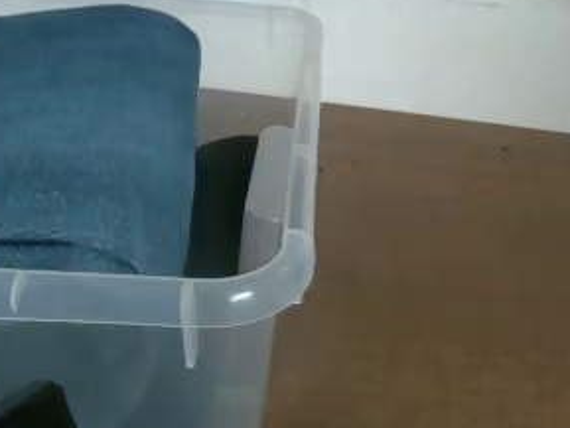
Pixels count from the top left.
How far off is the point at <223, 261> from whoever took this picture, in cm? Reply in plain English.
The point at <223, 261> is at a depth of 27.8 cm.
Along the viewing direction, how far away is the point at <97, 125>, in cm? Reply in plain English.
In camera coordinates, the point at <97, 125> has a depth of 27.6 cm.
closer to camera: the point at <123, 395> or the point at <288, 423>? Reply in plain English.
Of the point at <123, 395> and the point at <288, 423>, nearest the camera position is the point at <123, 395>.
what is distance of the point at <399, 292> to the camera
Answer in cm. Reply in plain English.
The distance from the camera to the point at <399, 292> is 38.8 cm.
